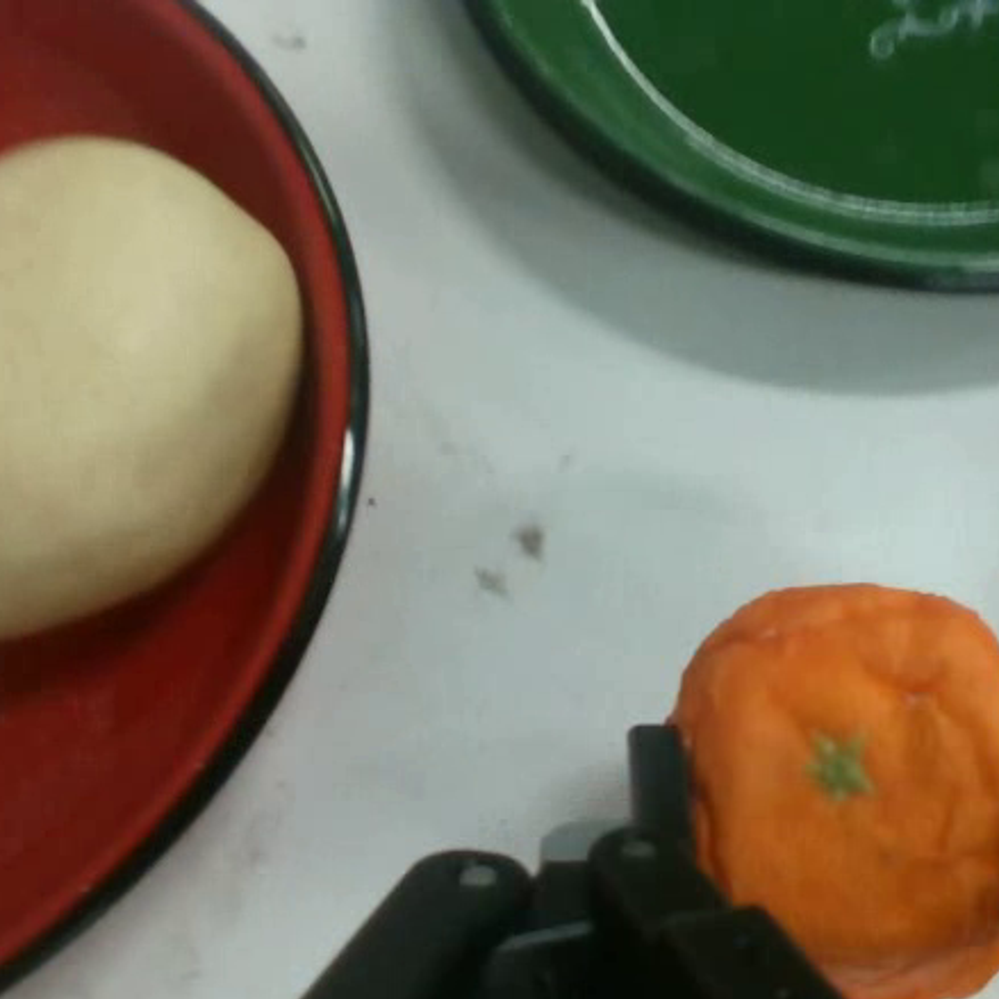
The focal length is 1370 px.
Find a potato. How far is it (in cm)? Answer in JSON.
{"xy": [101, 319], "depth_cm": 23.1}
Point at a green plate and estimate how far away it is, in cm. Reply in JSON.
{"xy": [909, 142], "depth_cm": 31.0}
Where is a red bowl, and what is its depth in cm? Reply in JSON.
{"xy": [60, 756], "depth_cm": 26.3}
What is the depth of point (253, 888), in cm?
26.4
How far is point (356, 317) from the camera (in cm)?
26.1
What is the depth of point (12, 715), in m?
0.266
